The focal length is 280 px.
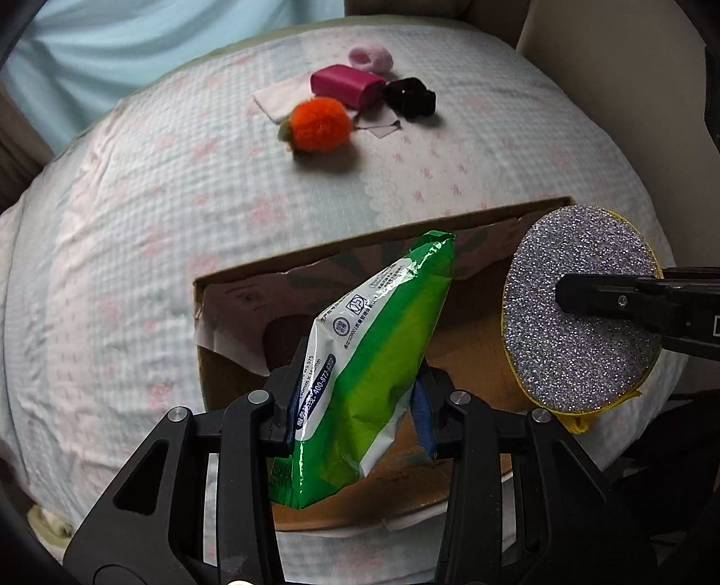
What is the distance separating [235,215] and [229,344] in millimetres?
172

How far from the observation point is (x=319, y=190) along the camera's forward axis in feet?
0.991

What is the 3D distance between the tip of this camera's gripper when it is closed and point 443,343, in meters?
0.136

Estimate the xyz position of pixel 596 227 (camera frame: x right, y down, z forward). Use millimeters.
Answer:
(111, -23, 93)

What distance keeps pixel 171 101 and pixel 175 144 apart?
0.571 feet

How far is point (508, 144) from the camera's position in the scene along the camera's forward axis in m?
0.328

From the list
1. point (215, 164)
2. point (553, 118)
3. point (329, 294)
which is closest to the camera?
point (329, 294)

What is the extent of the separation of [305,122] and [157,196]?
0.236 m

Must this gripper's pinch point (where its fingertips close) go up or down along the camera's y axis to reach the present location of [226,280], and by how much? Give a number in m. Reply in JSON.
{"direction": "up", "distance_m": 0.032}

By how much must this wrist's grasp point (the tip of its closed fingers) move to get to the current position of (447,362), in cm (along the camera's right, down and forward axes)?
(7.9, 4.4, 10.3)

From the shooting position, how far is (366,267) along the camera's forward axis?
0.202 meters

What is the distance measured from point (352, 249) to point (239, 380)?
0.122 metres

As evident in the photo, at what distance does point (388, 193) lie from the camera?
301 mm

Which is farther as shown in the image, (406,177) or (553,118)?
(553,118)

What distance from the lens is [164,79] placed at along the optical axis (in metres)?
0.409

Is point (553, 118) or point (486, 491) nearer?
point (486, 491)

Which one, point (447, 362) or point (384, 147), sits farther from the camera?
point (384, 147)

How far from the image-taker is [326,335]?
0.090 metres

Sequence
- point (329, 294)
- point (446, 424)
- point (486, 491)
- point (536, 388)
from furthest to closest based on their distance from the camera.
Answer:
point (329, 294), point (536, 388), point (446, 424), point (486, 491)

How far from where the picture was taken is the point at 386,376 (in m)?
0.086

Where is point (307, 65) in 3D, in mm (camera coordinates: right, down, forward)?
(-96, -383, 394)

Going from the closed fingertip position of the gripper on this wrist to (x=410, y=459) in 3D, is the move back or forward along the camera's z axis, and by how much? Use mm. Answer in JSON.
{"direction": "forward", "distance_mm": 40}

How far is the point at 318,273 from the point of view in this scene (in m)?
0.190

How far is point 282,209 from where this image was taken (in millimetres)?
294

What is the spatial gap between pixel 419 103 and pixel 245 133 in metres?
0.246

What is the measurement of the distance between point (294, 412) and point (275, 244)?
0.229 m

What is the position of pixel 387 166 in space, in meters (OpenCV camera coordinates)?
(0.033, -0.130, 0.313)
